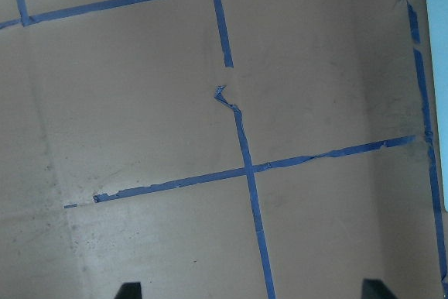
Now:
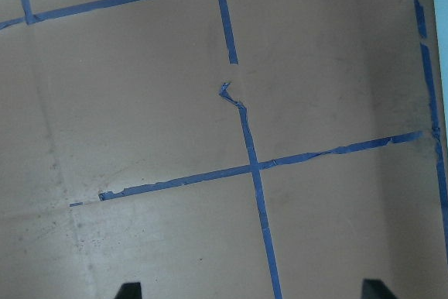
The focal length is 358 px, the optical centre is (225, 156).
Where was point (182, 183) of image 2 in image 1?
[177, 186]
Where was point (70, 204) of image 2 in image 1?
[65, 206]
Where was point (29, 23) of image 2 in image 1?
[24, 25]
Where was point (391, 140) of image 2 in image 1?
[384, 144]
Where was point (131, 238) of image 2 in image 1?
[126, 241]
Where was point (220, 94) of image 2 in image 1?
[216, 97]
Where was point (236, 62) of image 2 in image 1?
[231, 65]
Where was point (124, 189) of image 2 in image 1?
[119, 191]
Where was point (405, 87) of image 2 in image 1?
[398, 91]
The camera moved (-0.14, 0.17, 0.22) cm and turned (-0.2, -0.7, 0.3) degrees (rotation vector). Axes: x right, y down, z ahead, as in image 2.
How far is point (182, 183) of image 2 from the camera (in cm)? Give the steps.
In image 1: (177, 186)
Lens distortion: small
Without the rotation = (177, 186) rotated by (0.2, 0.7, -0.3) degrees = (182, 185)
Parallax in y = 185 - 183 = 2 px, too small to triangulate
Depth by eye: about 47.3 cm
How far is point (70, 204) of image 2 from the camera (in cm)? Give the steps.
In image 1: (65, 206)
Lens distortion: small
Without the rotation = (65, 206) rotated by (0.2, 0.7, -0.3) degrees = (71, 205)
Parallax in x = 71 - 70 = 1 px, too small to triangulate
Depth by eye: about 47.7 cm
